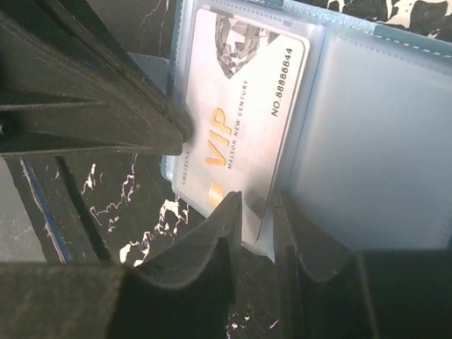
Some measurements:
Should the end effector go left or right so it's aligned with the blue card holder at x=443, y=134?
Right.
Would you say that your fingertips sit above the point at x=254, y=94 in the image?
No.
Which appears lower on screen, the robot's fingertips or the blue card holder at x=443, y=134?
The robot's fingertips.
